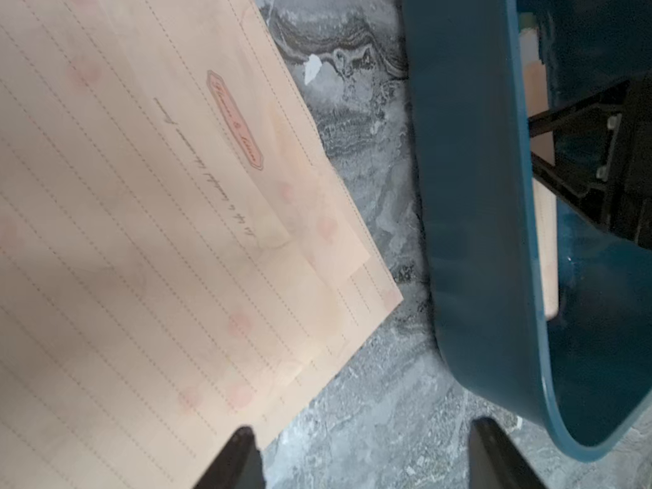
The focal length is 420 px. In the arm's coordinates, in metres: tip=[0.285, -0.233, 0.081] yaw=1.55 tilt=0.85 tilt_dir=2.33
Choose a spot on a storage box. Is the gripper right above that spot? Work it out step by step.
Storage box: pixel (464, 219)
Going straight down, the gripper lands at: (247, 369)
Offset right in the image ~ 0.077 m
Offset up in the image ~ 0.050 m
Image right, in the arm's axes = (cos(yaw), sin(yaw)) = (cos(1.55), sin(1.55)) = (0.021, 1.000)
Image up, in the arm's axes = (-sin(yaw), cos(yaw)) = (-1.000, 0.021)
Move = offset right * image right + offset up * image up = 0.077 * (0.021, 1.000) + 0.050 * (-1.000, 0.021) = (-0.048, 0.078) m
Target = tip + move = (0.285, -0.233) + (-0.048, 0.078) = (0.237, -0.155) m
Length of the move = sqrt((-0.048)**2 + 0.078**2) = 0.092 m
Lined up (within 0.02 m)? 0.092 >= 0.02, so no
